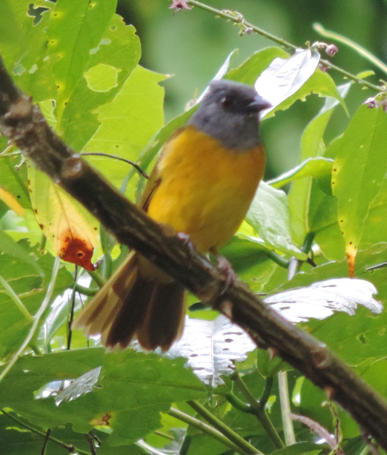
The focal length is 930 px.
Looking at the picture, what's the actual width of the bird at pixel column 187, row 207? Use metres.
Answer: 0.053 metres
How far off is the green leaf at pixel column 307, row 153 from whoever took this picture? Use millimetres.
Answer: 513 millimetres
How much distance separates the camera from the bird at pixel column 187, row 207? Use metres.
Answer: 0.494 metres
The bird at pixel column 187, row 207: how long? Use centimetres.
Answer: 16.2 centimetres
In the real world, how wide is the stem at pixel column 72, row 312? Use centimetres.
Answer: 0.2 centimetres
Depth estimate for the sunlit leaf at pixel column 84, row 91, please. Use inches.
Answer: 17.5 inches
